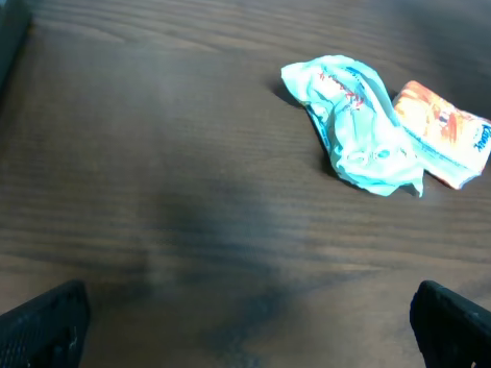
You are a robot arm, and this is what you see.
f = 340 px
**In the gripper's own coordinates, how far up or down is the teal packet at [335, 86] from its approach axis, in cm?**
3 centimeters up

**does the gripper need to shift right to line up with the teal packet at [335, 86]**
yes

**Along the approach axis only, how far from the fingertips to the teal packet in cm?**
16 centimeters

